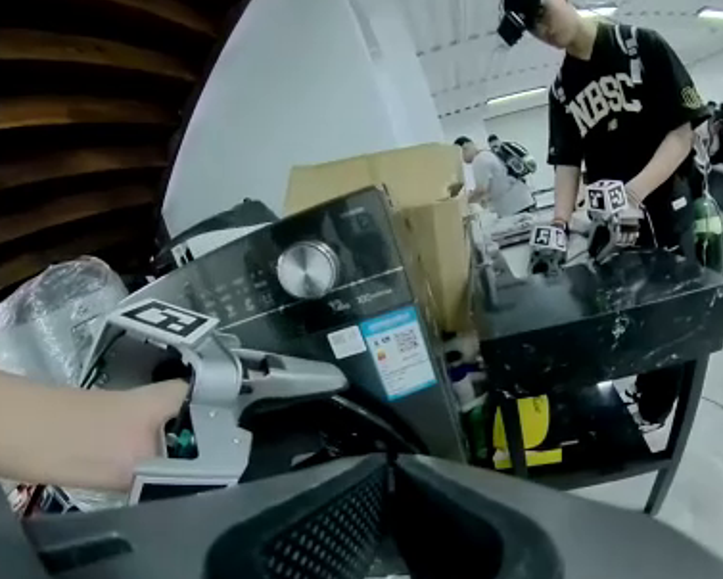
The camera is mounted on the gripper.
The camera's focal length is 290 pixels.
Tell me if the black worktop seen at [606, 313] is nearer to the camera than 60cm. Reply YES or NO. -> YES
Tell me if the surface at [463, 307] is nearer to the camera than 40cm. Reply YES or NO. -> NO
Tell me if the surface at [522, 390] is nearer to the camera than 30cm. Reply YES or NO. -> NO
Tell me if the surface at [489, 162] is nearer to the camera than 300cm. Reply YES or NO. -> YES
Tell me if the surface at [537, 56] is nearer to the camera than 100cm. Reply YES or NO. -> NO
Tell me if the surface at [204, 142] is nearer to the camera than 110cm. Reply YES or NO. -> NO
